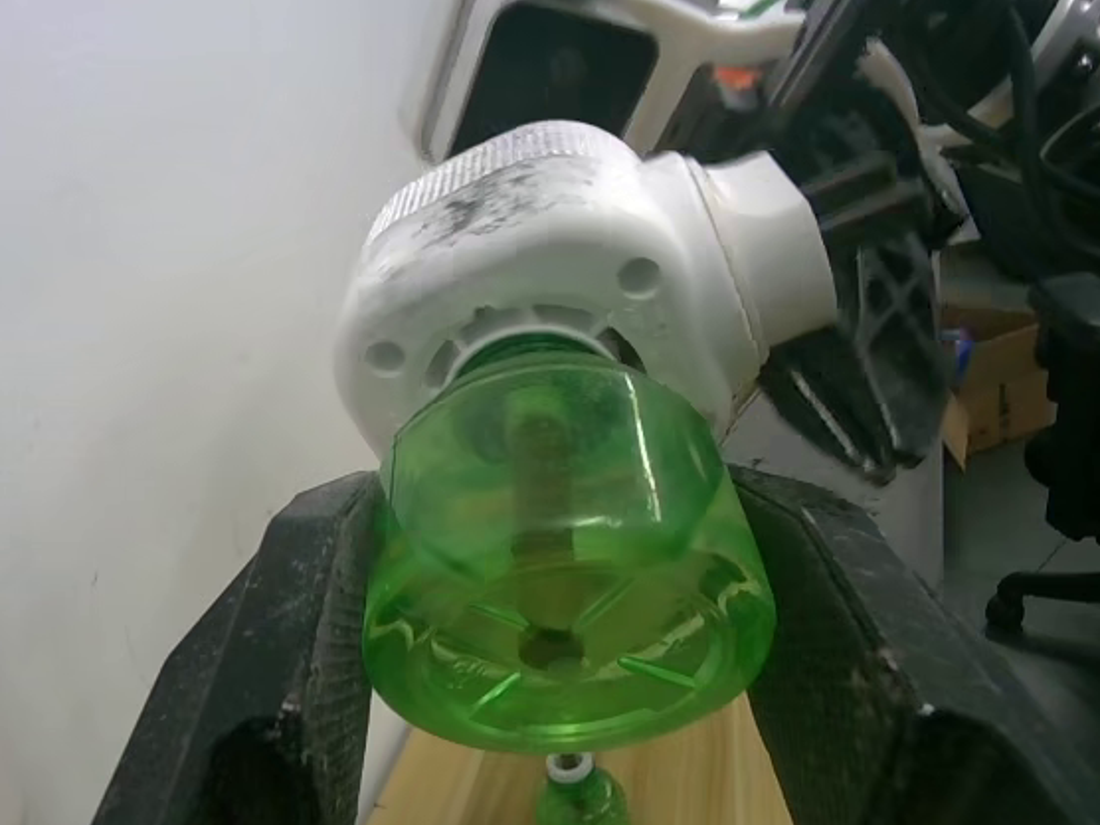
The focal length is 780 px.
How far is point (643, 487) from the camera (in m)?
0.074
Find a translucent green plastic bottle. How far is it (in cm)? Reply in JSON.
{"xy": [570, 594], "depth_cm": 7.5}
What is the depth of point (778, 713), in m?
0.076
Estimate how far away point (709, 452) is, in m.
0.083
